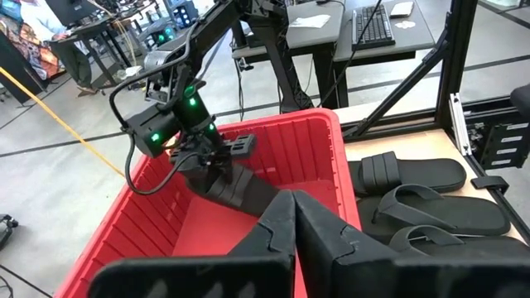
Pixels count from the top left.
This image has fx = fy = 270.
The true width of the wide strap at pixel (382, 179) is 0.077 metres.
